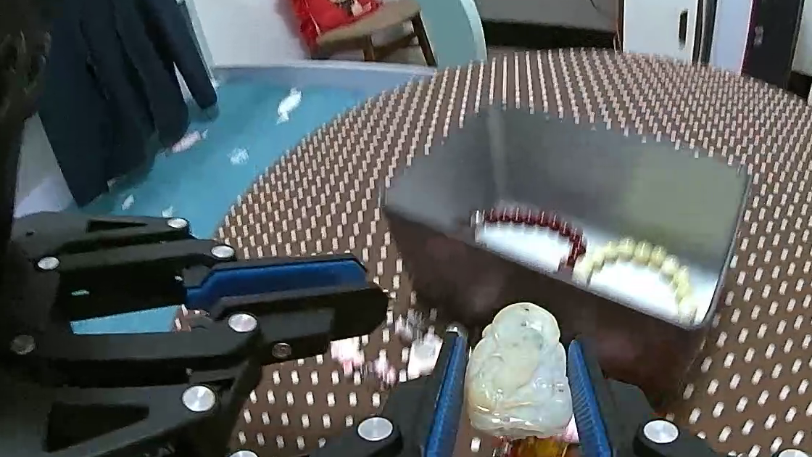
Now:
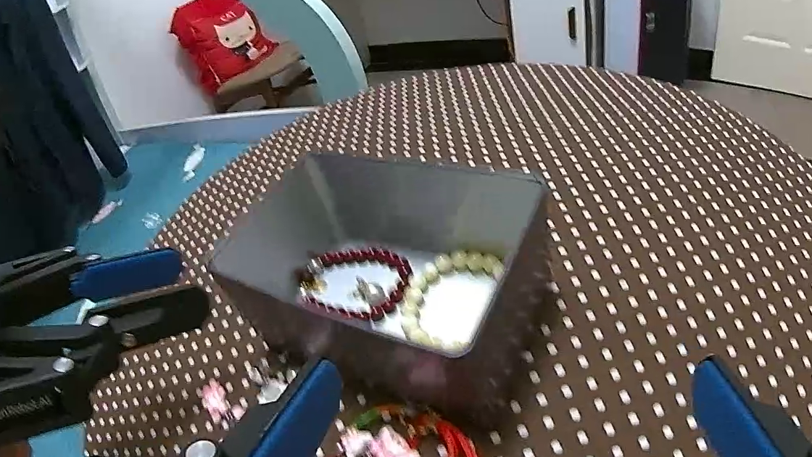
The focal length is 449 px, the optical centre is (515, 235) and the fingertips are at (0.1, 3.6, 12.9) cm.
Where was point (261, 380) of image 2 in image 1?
[411, 333]
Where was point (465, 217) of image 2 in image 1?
[645, 199]
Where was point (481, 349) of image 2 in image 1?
[703, 328]
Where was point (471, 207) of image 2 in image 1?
[653, 189]
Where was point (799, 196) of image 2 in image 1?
out of view
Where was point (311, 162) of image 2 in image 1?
[493, 111]
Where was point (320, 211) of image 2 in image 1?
[489, 166]
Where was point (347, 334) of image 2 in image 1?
[537, 292]
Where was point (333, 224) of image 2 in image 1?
[498, 182]
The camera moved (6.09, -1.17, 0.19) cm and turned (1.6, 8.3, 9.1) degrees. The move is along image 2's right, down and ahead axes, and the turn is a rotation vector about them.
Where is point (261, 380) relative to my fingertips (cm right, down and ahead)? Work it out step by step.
Same point in image 1: (411, 333)
Lens distortion: too large to triangulate
Depth by eye: about 19.8 cm
Right of the camera: about -13.2 cm
Down from the camera: about 7.5 cm
From the fingertips = (right, down, depth) - fingertips = (-13.2, 7.5, 19.8) - (0.1, 3.6, 12.9) = (-13.3, 3.9, 6.9) cm
Between the fingers? no
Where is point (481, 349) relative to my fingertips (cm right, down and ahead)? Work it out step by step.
Same point in image 1: (703, 328)
Lens distortion: too large to triangulate
Depth by eye: about 14.8 cm
Right of the camera = (x - centre x) * depth / focal length = (481 - 515) * 14.8 / 449 = -1.1 cm
Down from the camera = (y - centre y) * depth / focal length = (349 - 235) * 14.8 / 449 = 3.8 cm
From the fingertips = (right, down, depth) - fingertips = (-1.1, 3.8, 14.8) - (0.1, 3.6, 12.9) = (-1.2, 0.2, 1.9) cm
Between the fingers? no
